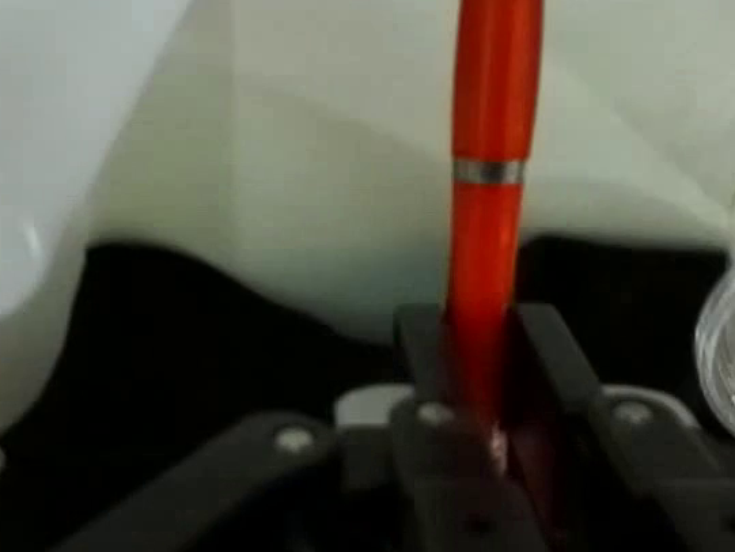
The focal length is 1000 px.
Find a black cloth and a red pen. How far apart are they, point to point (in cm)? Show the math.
Black cloth: at (190, 356), depth ≈ 37.5 cm
Red pen: at (497, 57), depth ≈ 14.4 cm
Offset in the image plane ≈ 9.4 cm
Depth offset = 37.5 - 14.4 = 23.1 cm
Straight-line distance = sqrt(offset in the image plane^2 + depth offset^2) = sqrt(9.4^2 + 23.1^2) = 24.9 cm
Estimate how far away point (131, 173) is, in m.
0.37
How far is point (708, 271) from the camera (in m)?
0.34
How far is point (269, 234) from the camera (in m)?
0.38
